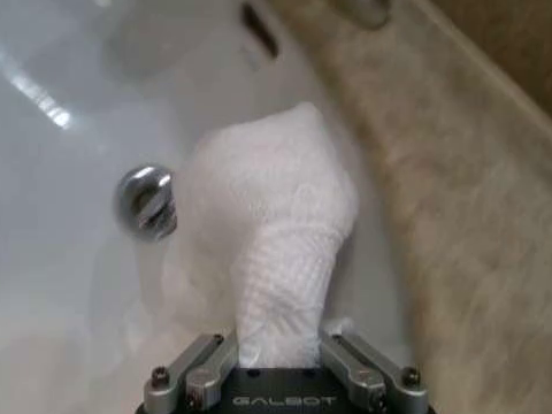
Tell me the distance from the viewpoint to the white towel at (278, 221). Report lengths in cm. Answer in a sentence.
The distance between the lens and the white towel at (278, 221) is 17 centimetres.
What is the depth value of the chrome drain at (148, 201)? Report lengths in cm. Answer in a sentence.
The camera sees the chrome drain at (148, 201) at a depth of 34 centimetres.
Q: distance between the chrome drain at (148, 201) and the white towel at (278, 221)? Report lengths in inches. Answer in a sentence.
The chrome drain at (148, 201) and the white towel at (278, 221) are 8 inches apart.
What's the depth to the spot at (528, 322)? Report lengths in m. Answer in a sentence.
The spot at (528, 322) appears at a camera distance of 0.19 metres.
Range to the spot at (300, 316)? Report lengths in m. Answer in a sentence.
Seen from the camera, the spot at (300, 316) lies at a depth of 0.16 metres.
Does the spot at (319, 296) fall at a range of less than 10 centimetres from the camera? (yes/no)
no
